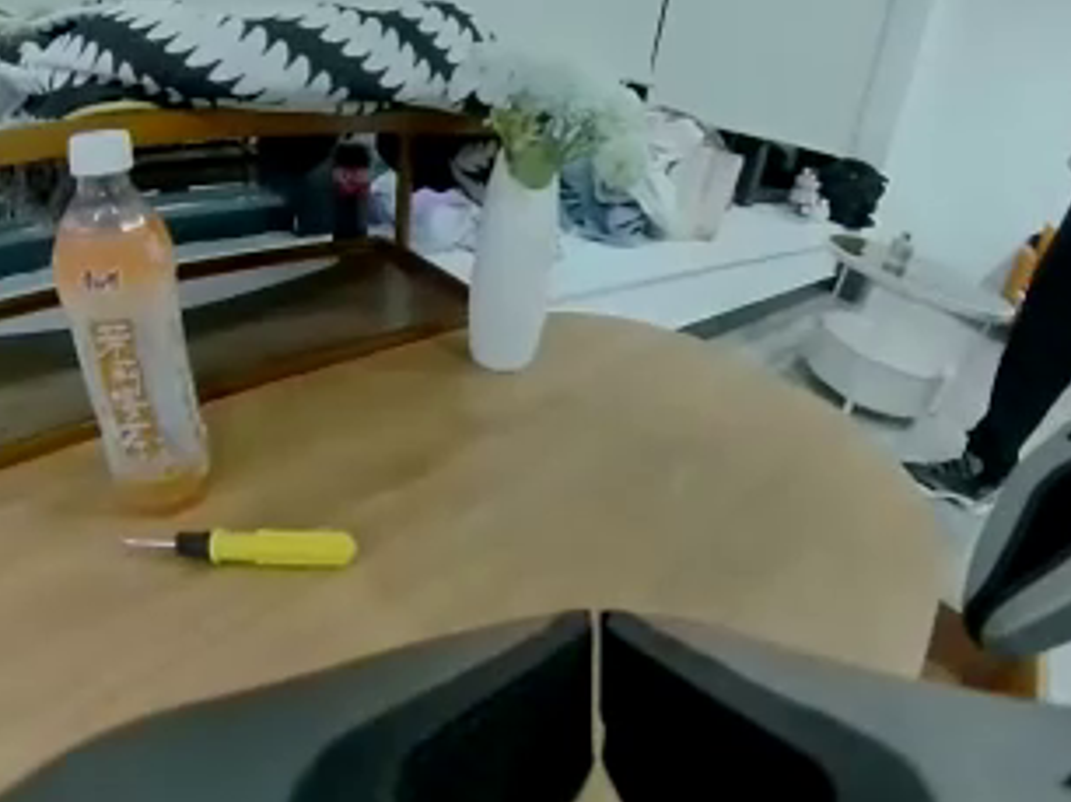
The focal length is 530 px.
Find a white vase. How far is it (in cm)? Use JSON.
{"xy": [516, 239], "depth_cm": 44.5}
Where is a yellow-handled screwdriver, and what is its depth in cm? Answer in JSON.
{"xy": [204, 544], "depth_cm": 25.1}
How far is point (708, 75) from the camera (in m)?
1.443
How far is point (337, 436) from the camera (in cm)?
37.6
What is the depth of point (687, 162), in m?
1.241
